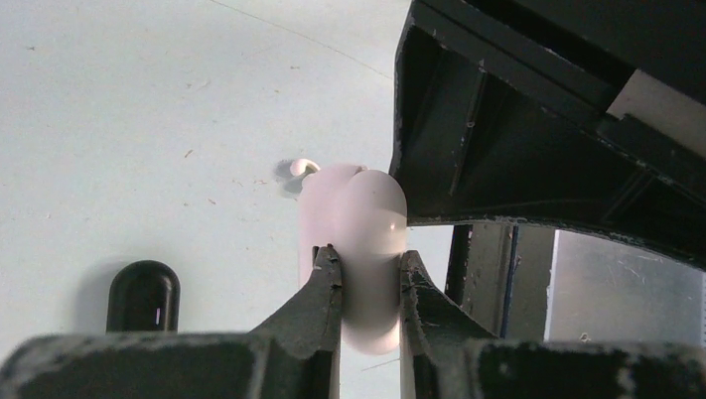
From the look of it, the point at <301, 34> is 36.1cm from the camera.
The distance between the lens and the point at <199, 311> is 30.4cm.
The scene depth at the point at <670, 111> is 6.1cm.
Of the point at <635, 79> and the point at <195, 164>, the camera is closer to the point at <635, 79>.
The vector from the point at <262, 185> to the point at <301, 34> has a length of 13.2cm.
The point at <199, 311> lies at a distance from the point at <635, 79> of about 30.0cm.
Between the point at <195, 164> and the point at <294, 78>, the distance is 10.6cm.
